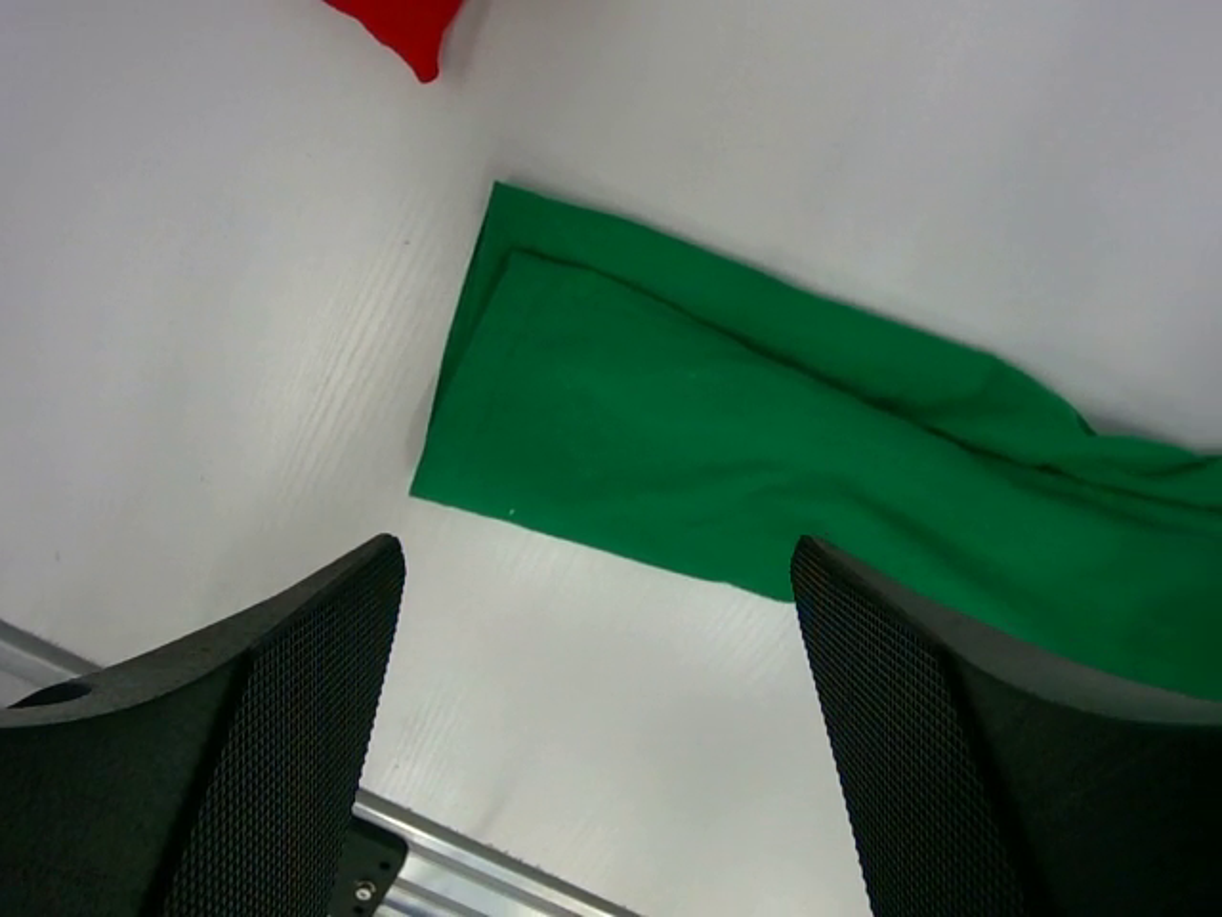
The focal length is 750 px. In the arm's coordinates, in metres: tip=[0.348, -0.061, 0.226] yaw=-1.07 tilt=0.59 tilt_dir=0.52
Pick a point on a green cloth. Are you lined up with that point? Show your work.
Green cloth: pixel (652, 402)
Going straight down, the gripper lands at: (604, 376)
Error right in the image ≈ 0.022 m
Error up in the image ≈ -0.012 m
Image right, in the arm's axes = (cos(yaw), sin(yaw)) = (cos(-1.07), sin(-1.07)) = (0.480, -0.877)
Image up, in the arm's axes = (-sin(yaw), cos(yaw)) = (0.877, 0.480)
Move = error right × image right + error up × image up = 0.022 × (0.480, -0.877) + (-0.012) × (0.877, 0.480) = (0.000, -0.025) m
New position = tip + move = (0.348, -0.061) + (0.000, -0.025) = (0.348, -0.086) m
Length of the move = √(0.000² + (-0.025)²) = 0.025 m
Lined up (within 0.02 m)? 0.025 ≥ 0.02, so no
